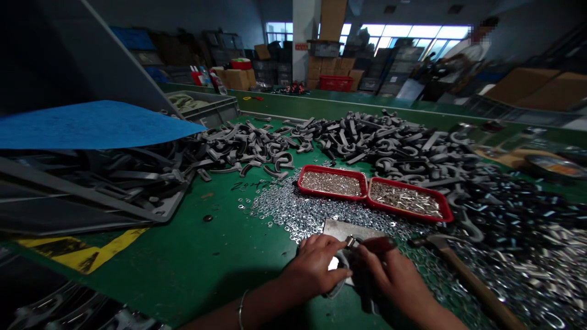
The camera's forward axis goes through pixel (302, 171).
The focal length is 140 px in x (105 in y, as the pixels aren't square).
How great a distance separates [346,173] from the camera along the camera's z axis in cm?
46.2

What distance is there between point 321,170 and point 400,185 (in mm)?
246

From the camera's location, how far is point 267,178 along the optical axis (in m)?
0.500

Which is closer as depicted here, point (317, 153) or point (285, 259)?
point (285, 259)

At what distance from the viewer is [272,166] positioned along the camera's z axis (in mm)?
539

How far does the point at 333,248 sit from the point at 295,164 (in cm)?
39.8

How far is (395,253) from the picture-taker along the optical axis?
0.707 feet

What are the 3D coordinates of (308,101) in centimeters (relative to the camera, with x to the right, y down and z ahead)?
(7.8, -116.8, 180.8)

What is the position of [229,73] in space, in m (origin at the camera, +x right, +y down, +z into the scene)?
(-0.667, -1.183, 1.298)

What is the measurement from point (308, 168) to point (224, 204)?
0.940 feet

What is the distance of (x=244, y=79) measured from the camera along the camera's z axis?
1386 millimetres

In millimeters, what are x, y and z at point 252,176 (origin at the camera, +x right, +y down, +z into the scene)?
(-178, 30, 507)

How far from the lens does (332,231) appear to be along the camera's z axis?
35.2cm

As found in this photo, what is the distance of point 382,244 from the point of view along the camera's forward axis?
0.210m

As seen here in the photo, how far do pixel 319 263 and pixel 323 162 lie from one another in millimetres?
440

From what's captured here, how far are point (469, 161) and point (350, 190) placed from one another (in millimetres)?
434

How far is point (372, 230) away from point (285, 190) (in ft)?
0.908

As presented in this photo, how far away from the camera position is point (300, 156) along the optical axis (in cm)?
62.9

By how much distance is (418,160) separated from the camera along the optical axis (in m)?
0.489
